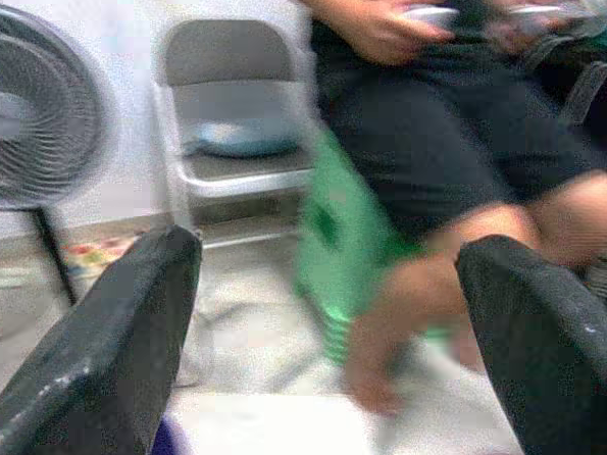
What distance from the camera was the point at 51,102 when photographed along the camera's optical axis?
0.550 m

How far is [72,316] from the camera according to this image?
6.2cm

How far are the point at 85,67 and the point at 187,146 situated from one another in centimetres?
65.9

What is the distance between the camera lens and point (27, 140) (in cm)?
55.1

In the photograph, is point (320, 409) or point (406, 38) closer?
point (406, 38)

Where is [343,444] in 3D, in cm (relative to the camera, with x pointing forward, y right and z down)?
(82.8, 7.9, 43.2)

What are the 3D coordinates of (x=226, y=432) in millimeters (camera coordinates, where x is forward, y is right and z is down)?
(828, -154, 410)

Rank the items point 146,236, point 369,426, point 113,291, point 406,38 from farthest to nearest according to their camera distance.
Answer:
point 369,426, point 406,38, point 146,236, point 113,291

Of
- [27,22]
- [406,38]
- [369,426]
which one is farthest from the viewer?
[369,426]

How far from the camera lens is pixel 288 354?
100.1 centimetres

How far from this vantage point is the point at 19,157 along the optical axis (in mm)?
553

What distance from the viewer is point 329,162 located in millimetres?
879

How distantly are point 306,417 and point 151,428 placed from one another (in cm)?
87.5

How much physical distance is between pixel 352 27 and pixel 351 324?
55.0 cm

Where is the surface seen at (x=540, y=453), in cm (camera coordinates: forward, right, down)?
(7.2, 4.1, 3.9)

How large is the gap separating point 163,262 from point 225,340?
995mm

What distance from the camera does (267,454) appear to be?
2.624 feet

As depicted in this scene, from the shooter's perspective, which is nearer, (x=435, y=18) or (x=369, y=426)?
(x=435, y=18)

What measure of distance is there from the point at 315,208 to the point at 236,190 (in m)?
0.251

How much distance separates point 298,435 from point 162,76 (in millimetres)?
944

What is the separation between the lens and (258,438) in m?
0.824

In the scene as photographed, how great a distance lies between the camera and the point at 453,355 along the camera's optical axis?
102.0 cm

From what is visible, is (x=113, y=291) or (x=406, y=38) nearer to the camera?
(x=113, y=291)
